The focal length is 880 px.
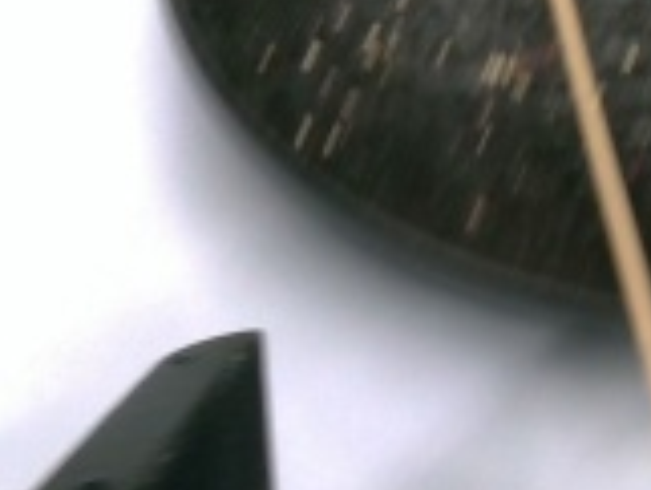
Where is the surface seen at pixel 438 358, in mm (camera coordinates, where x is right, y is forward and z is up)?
(21, 156, -20)

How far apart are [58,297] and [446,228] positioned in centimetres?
7.4

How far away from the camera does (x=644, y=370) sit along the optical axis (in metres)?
0.150

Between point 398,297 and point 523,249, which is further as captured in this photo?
point 398,297

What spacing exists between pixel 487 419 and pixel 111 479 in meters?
0.090

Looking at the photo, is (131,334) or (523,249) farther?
(131,334)

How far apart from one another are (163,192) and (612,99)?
3.59 inches

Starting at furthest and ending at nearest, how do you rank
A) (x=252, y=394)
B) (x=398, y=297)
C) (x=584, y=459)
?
(x=398, y=297) > (x=584, y=459) > (x=252, y=394)

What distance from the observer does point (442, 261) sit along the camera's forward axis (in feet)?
0.463

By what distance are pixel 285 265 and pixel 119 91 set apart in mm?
57

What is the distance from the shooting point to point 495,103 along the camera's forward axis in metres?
0.173

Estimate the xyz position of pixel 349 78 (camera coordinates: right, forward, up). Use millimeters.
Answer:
(5, 172, 31)

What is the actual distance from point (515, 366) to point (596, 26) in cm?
7.9

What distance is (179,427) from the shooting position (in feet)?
0.257

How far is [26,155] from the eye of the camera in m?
0.190

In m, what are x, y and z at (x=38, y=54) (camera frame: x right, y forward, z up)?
(-0.060, 0.205, 0.040)

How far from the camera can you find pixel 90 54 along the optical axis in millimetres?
204

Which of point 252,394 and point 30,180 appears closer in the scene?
point 252,394

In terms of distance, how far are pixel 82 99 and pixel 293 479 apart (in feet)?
0.316

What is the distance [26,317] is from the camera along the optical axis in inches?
6.62

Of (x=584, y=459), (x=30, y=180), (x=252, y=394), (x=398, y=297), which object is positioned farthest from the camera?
(x=30, y=180)

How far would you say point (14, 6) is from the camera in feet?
0.703

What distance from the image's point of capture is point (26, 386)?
160 millimetres
